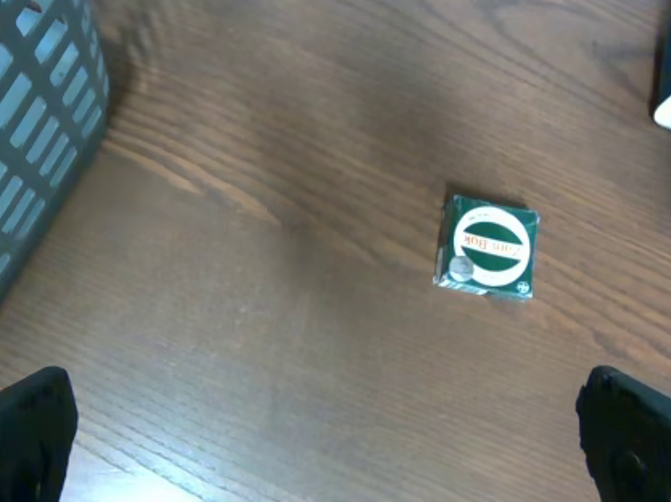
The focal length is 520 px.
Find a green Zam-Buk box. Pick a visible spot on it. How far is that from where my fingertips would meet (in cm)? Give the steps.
Where the fingertips would meet: pixel (317, 398), depth ≈ 9.5 cm
Green Zam-Buk box: pixel (488, 230), depth ≈ 36.6 cm
Ahead = object depth - fingertip depth = 36.6 - 9.5 = 27.1 cm
Right of the fingertips ≈ 11.7 cm
Down from the fingertips ≈ -2.2 cm
Distance = √(ahead² + right² + down²) = √(27.1² + 11.7² + (-2.2)²) = 29.6 cm
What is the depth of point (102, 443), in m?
0.327
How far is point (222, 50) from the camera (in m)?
0.414
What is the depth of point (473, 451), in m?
0.350
